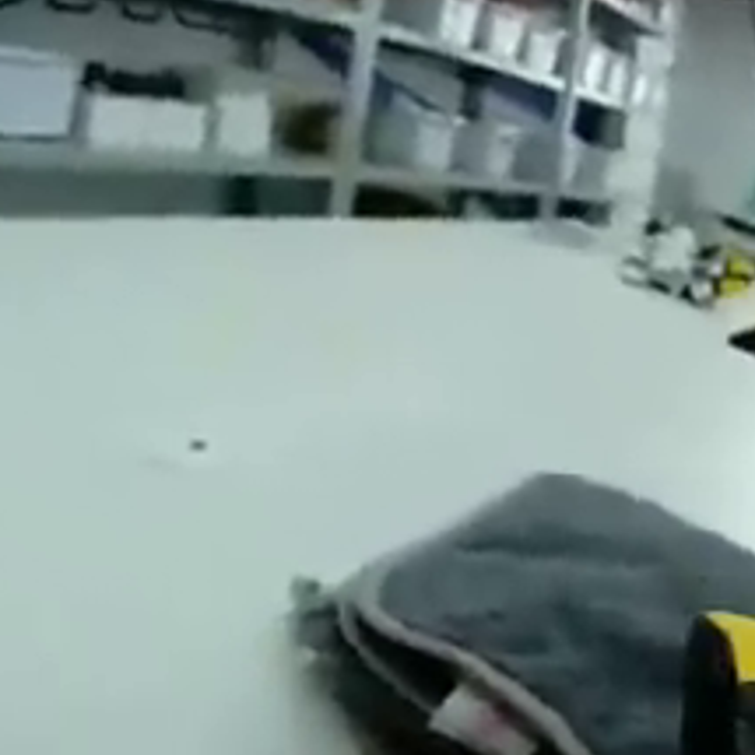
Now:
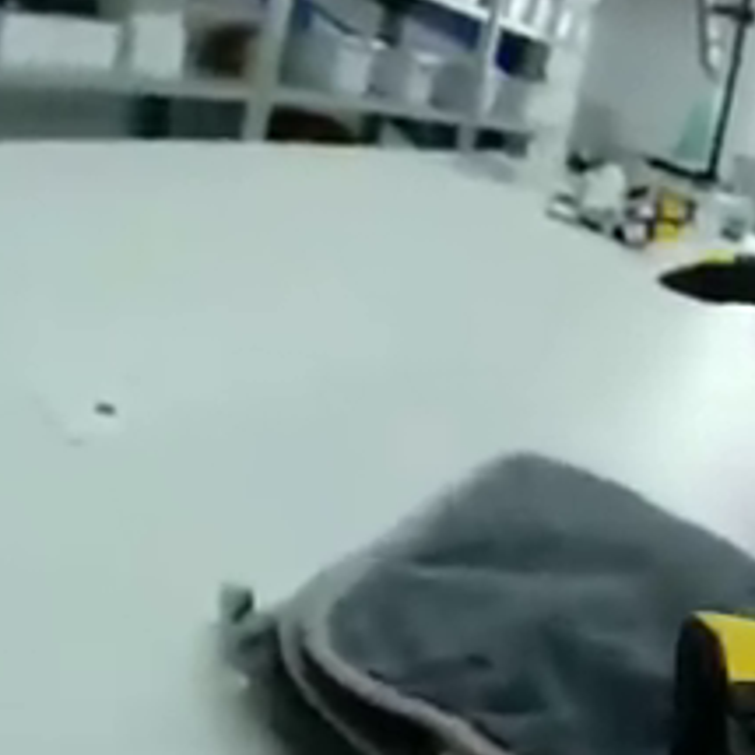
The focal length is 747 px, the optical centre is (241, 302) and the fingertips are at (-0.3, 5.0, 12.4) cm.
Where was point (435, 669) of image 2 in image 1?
[461, 620]
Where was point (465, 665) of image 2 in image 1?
[486, 618]
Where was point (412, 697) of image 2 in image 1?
[439, 639]
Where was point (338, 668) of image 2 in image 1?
[380, 621]
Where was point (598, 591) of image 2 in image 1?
[612, 576]
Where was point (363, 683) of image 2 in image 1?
[399, 630]
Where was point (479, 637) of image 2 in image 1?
[501, 600]
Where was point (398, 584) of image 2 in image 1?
[438, 562]
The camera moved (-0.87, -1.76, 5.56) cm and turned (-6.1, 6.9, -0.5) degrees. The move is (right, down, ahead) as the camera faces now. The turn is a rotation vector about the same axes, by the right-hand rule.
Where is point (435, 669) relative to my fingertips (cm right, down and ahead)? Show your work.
Match in image 1: (461, 620)
Lens distortion: large, but it mostly cancels out here
Corrected for the turn = (461, 620) rotated by (6.1, -6.9, 0.5) degrees = (358, 524)
Parallax in y = 524 - 669 = -145 px
Pixels from centre = 524 - 302 = 222 px
Depth = (focal length · move down - pixels from centre · move ahead) / parallax = (747 · (-1.76) - 222 · 5.56) / (-145) = (-1314.72 - 1234.32) / (-145) = -2549.04 / (-145) = 17.6 cm
Right of the camera ≈ 5.1 cm
Down from the camera ≈ 9.8 cm
Offset = (right, down, depth) - fingertips = (5.1, 9.8, 17.6) - (-0.3, 5.0, 12.4) = (5.4, 4.8, 5.2) cm
Is that point where the fingertips would close? no
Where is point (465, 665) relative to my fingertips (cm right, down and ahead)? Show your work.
Match in image 1: (486, 618)
Lens distortion: large, but it mostly cancels out here
Corrected for the turn = (486, 618) rotated by (6.1, -6.9, 0.5) degrees = (380, 522)
Parallax in y = 522 - 665 = -143 px
Pixels from centre = 522 - 302 = 220 px
Depth = (focal length · move down - pixels from centre · move ahead) / parallax = (747 · (-1.76) - 220 · 5.56) / (-143) = (-1314.72 - 1223.2) / (-143) = -2537.92 / (-143) = 17.7 cm
Right of the camera ≈ 6.0 cm
Down from the camera ≈ 9.8 cm
Offset = (right, down, depth) - fingertips = (6.0, 9.8, 17.7) - (-0.3, 5.0, 12.4) = (6.3, 4.8, 5.3) cm
Is that point where the fingertips would close? no
